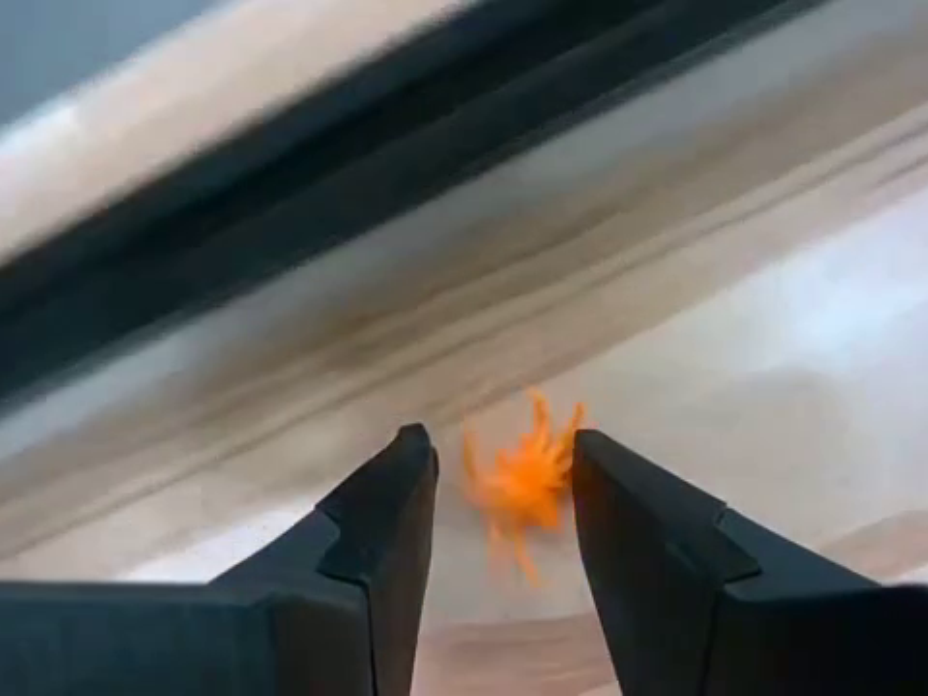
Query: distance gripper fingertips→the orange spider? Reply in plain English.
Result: The orange spider is located 0.6 centimetres from the end effector's fingertips.
